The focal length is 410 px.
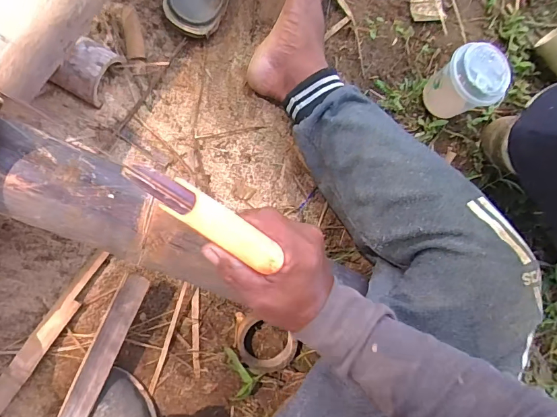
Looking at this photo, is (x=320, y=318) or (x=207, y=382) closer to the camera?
(x=320, y=318)

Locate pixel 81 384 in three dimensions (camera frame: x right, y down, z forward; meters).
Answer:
(-0.252, 0.225, 0.517)

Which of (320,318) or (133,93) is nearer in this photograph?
(320,318)

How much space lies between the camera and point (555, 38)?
62.2 cm

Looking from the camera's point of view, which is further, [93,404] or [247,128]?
[247,128]

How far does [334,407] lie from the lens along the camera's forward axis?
16.19 inches

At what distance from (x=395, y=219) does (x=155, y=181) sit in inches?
11.03

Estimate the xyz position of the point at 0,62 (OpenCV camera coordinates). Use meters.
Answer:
(-0.270, -0.142, 0.393)

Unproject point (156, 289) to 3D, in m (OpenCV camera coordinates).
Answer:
(-0.174, 0.116, 0.579)

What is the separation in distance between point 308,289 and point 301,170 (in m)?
0.322

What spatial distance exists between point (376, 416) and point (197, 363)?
0.948ft

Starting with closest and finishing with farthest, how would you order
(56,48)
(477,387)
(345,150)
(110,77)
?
(477,387)
(56,48)
(345,150)
(110,77)

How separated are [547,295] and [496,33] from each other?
43.8 cm

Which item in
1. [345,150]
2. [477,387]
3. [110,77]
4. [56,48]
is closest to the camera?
[477,387]

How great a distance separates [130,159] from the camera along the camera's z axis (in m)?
0.582

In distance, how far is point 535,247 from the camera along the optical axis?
0.666 m

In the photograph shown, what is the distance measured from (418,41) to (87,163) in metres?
0.529

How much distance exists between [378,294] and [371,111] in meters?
0.235

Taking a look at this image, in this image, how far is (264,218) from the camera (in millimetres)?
311

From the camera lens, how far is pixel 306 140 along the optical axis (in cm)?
55.3

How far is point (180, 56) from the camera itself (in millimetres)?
603

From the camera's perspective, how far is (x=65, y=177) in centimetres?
40.9

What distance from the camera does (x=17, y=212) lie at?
414 millimetres
